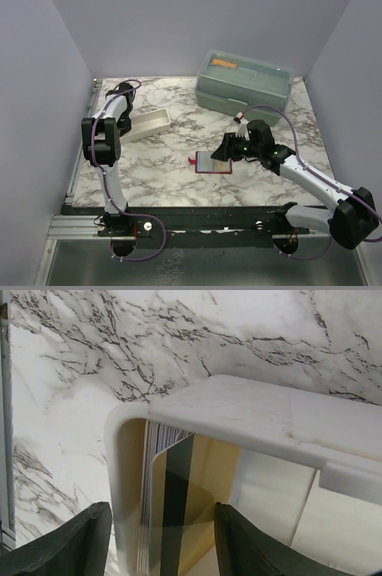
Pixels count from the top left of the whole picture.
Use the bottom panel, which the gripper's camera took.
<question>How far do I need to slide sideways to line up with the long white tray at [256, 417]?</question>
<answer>Right by 3.0 cm</answer>
